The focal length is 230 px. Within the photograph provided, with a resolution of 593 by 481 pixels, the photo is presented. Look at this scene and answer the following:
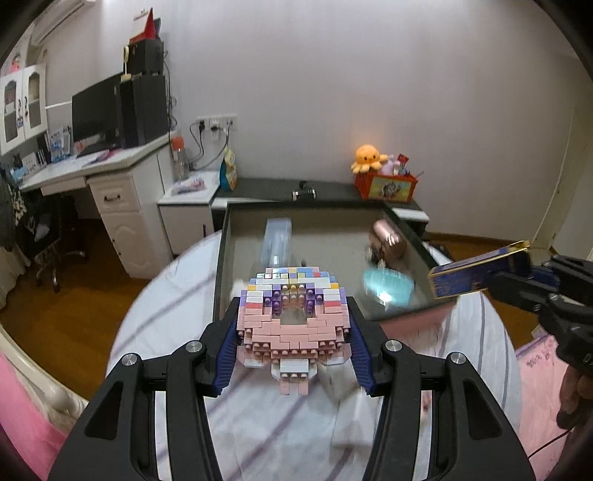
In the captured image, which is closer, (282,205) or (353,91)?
(282,205)

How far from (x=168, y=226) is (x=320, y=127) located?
101.5 cm

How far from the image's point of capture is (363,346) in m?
0.08

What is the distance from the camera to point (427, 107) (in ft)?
3.43

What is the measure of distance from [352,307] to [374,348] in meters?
0.03

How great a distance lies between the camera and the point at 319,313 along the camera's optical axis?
97mm

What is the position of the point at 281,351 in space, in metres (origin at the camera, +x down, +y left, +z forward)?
(0.044, 0.004, 0.085)

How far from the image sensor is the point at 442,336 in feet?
0.76

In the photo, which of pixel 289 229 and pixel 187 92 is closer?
pixel 289 229

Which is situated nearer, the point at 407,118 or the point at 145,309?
the point at 145,309

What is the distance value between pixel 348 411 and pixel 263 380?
88mm

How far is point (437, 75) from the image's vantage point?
897 millimetres

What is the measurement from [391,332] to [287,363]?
0.603ft

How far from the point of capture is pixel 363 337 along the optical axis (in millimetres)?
82

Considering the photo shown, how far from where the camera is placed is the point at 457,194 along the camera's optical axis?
1406mm

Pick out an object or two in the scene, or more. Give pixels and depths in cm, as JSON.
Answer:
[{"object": "storage box", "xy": [219, 281], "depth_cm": 23.0}]

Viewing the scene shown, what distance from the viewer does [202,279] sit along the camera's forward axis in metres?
0.29

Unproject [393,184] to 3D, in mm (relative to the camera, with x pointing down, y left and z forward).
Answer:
(-334, -574, 1160)
